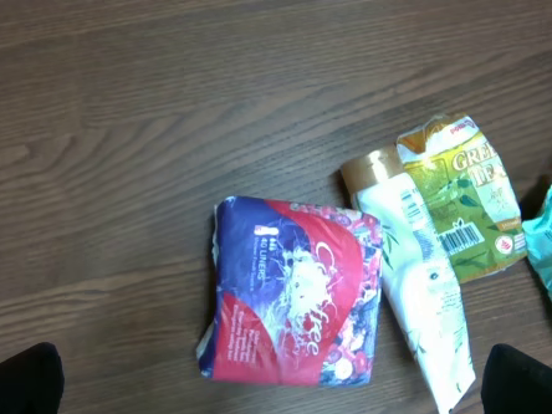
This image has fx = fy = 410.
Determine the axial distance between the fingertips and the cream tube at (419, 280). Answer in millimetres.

about 192 millimeters

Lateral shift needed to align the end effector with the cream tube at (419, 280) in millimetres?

right: 120 millimeters

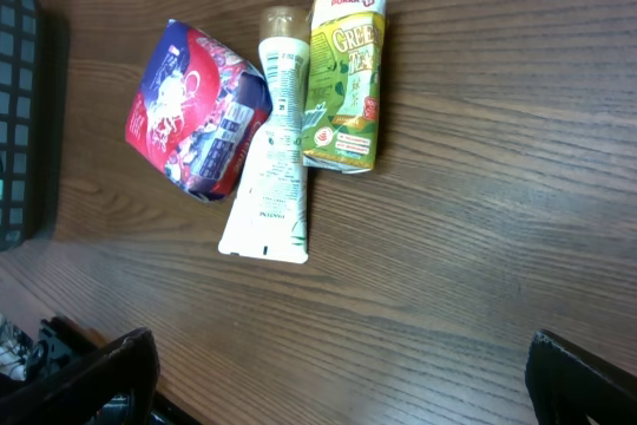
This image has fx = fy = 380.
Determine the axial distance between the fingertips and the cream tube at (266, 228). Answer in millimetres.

about 220 millimeters

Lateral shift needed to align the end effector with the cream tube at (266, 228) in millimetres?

left: 65 millimeters

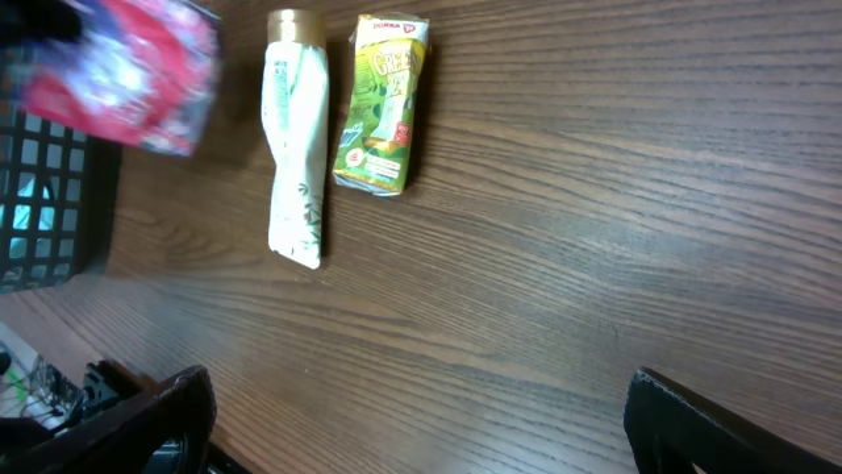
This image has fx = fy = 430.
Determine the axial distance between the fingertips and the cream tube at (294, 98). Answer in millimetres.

about 297 millimeters

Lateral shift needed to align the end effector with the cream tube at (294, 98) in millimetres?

left: 104 millimeters

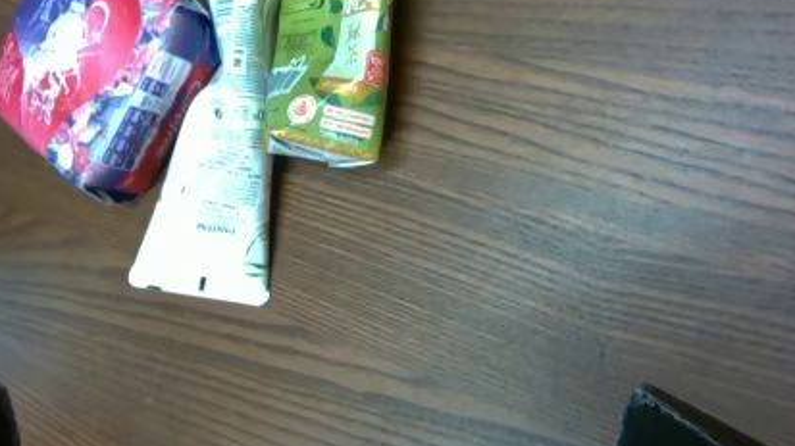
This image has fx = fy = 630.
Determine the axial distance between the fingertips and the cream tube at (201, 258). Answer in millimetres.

about 223 millimeters

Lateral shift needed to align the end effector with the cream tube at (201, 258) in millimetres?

left: 63 millimeters

